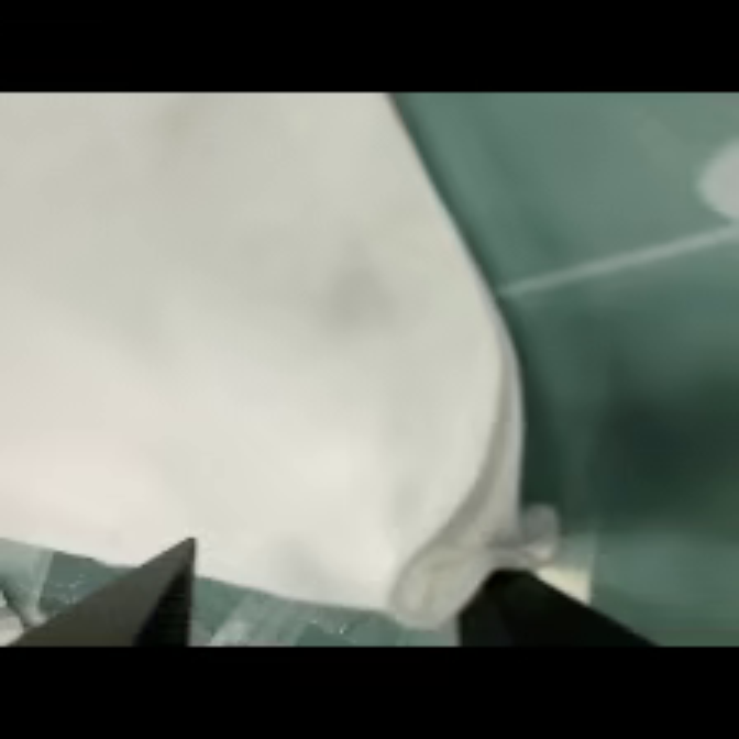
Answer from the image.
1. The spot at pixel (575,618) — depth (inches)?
Roughly 5.6 inches
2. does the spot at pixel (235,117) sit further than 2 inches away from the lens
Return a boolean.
True
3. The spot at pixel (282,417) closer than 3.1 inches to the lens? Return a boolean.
False
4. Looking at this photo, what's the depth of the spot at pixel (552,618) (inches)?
Roughly 5.7 inches
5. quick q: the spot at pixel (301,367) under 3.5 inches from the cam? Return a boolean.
False
